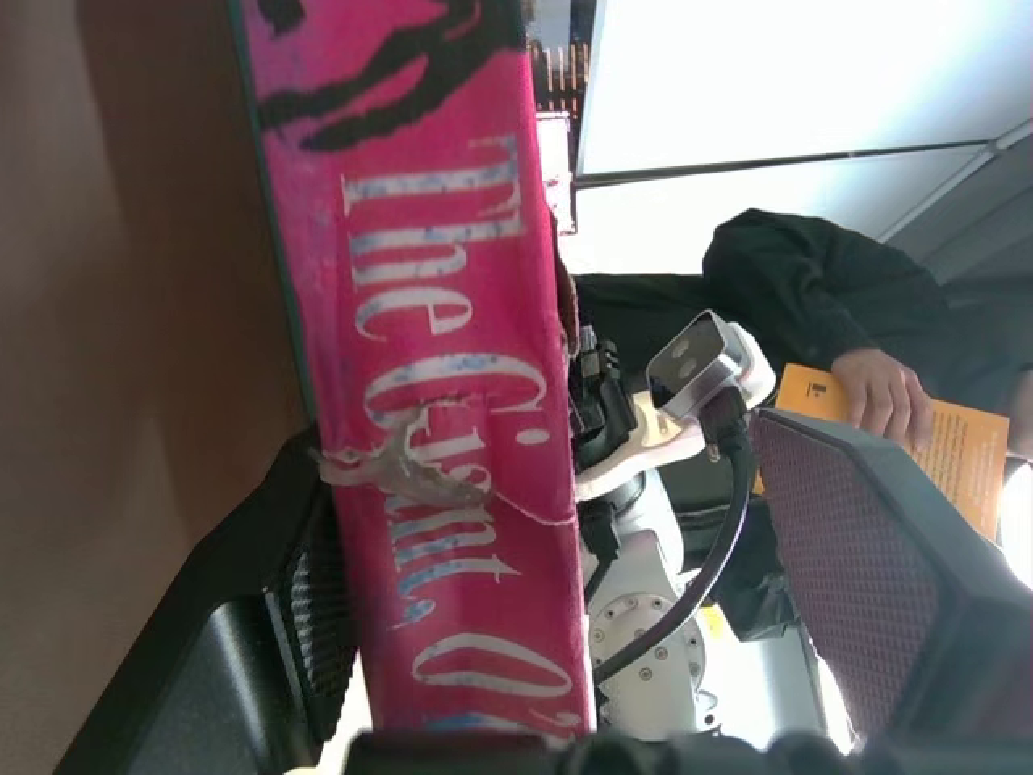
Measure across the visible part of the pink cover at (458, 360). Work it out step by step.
True size ≈ 2.6 cm
Edges: (314, 383), (561, 344)
Size in the image = sqrt((561 - 314)^2 + (383 - 344)^2) = 250 px
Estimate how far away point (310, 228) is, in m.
0.063
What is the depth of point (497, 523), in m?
0.066
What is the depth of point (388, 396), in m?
0.065
